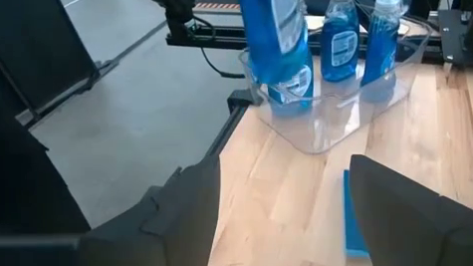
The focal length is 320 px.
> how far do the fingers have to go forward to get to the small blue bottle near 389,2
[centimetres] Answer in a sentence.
The approach-axis offset between the TCP and the small blue bottle near 389,2 is 35.7 centimetres.
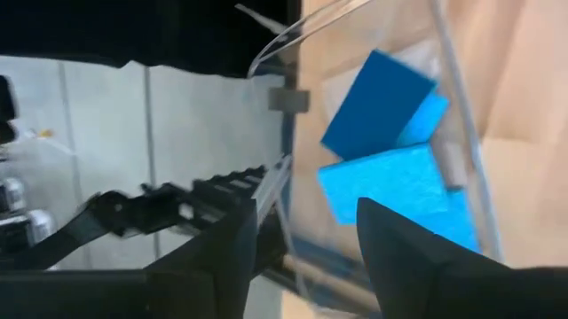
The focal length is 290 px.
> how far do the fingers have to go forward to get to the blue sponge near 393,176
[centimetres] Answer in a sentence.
The approach-axis offset between the TCP and the blue sponge near 393,176 is 13.8 centimetres.
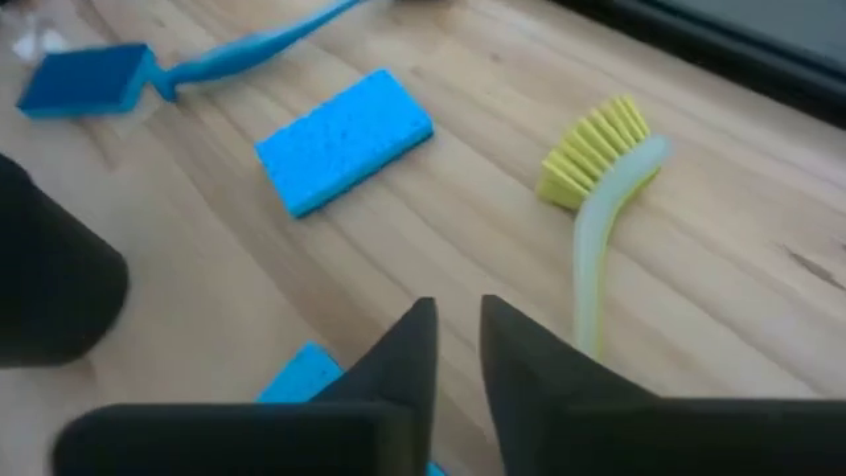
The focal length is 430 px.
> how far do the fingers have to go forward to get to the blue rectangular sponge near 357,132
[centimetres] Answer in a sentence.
The approach-axis offset between the TCP and the blue rectangular sponge near 357,132 is 18.2 centimetres.
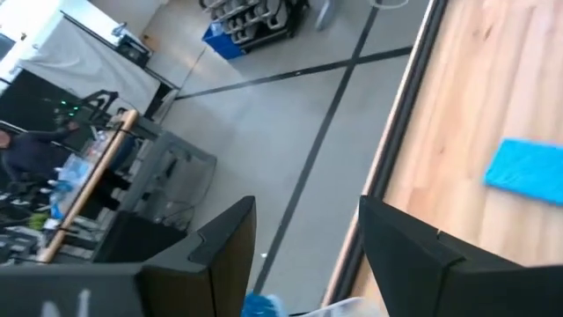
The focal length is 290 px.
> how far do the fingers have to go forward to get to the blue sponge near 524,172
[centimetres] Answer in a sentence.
The approach-axis offset between the TCP and the blue sponge near 524,172 is 20.6 centimetres.
